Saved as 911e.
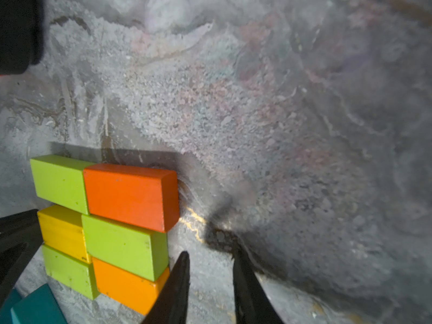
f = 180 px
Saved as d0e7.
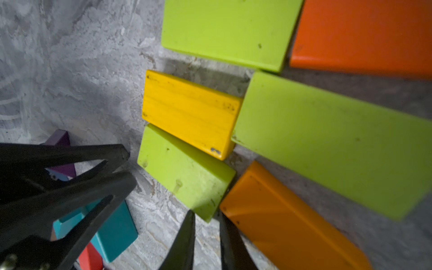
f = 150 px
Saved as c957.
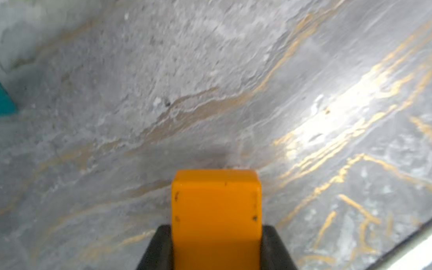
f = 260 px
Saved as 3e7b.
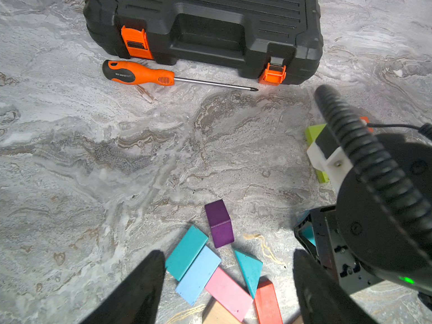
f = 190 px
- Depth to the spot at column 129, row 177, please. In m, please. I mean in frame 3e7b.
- 0.294 m.
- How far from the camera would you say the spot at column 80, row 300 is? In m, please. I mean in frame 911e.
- 0.172 m.
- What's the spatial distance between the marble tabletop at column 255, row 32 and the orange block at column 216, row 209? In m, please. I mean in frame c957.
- 0.067 m.
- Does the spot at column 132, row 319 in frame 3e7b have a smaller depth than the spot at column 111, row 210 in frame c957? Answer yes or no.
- Yes.
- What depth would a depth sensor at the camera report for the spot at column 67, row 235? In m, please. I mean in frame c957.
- 0.130 m.
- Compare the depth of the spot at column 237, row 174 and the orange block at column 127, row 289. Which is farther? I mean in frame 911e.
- The orange block at column 127, row 289.
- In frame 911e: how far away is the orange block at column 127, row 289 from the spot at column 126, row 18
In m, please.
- 0.149 m.
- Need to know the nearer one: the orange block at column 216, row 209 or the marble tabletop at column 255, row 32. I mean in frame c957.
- The orange block.
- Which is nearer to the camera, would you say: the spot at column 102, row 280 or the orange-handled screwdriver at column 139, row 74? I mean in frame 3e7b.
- The spot at column 102, row 280.
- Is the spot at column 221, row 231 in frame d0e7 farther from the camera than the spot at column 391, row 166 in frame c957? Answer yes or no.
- No.
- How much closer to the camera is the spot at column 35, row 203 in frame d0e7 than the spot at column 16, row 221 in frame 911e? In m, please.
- 0.063 m.
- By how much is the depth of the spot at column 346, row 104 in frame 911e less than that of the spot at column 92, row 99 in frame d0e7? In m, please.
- 0.071 m.
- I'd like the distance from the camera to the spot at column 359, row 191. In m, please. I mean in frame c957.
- 0.119 m.
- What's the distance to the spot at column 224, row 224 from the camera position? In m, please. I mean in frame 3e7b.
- 0.255 m.
